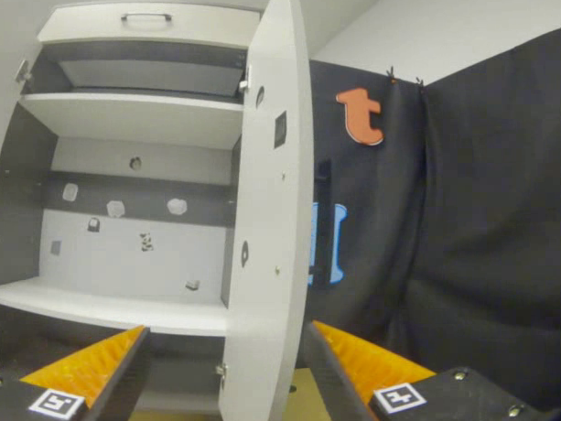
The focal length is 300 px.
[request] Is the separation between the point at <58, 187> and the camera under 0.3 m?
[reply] no
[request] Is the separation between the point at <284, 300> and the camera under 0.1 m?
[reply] no
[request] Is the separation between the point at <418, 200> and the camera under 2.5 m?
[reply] yes
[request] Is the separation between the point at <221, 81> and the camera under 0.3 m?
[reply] no
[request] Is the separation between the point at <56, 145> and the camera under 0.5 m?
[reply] no
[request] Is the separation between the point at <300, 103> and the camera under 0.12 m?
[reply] no
